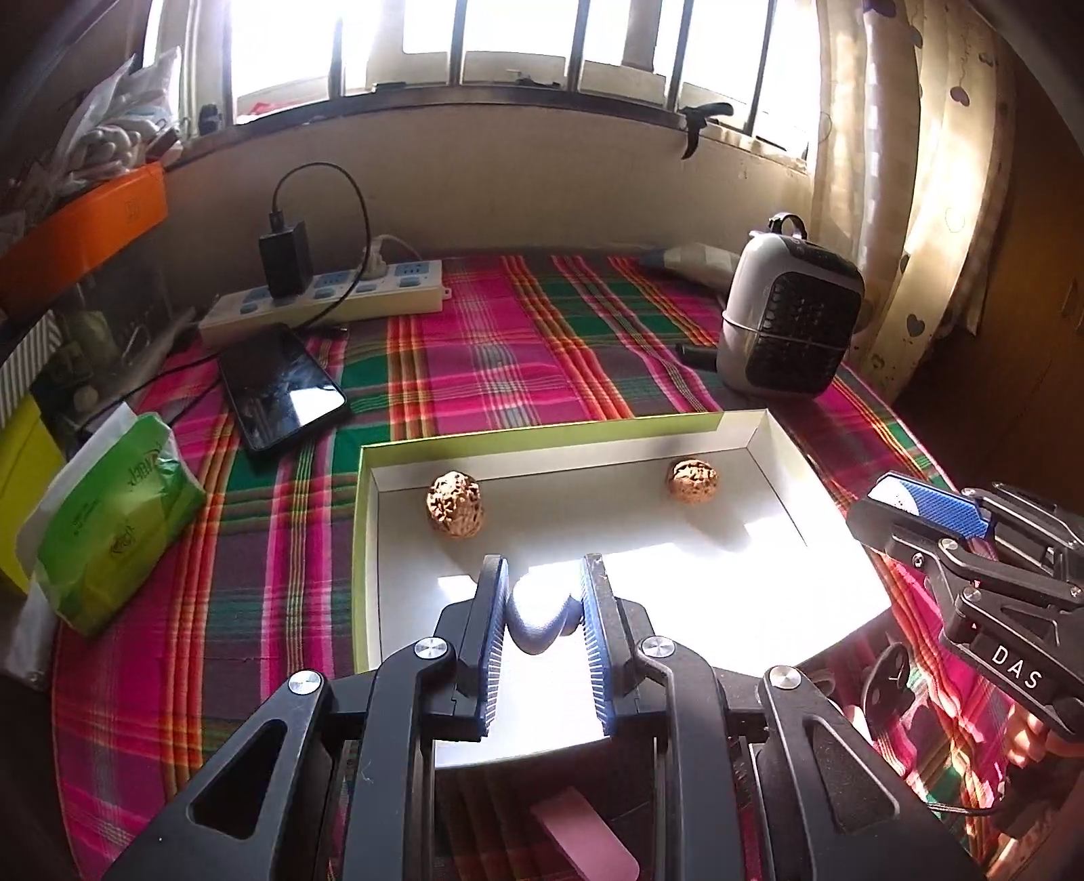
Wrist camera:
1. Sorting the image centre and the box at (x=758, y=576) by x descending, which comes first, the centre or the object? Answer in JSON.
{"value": "the object"}
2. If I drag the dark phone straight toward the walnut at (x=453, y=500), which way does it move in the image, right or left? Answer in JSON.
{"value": "right"}
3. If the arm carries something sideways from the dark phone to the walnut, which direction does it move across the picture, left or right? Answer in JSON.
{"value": "right"}
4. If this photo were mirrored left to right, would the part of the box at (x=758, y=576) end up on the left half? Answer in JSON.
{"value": "yes"}
